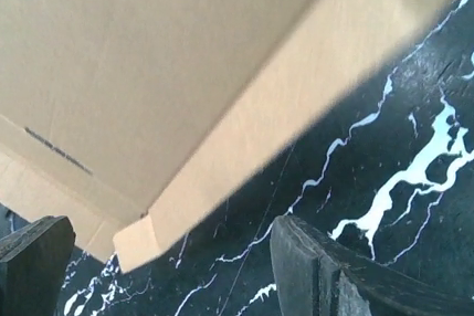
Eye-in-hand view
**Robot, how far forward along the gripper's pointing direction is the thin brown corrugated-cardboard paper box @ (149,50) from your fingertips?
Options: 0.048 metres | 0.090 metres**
0.048 metres

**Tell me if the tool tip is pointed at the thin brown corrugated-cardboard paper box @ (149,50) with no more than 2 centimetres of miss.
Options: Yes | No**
No

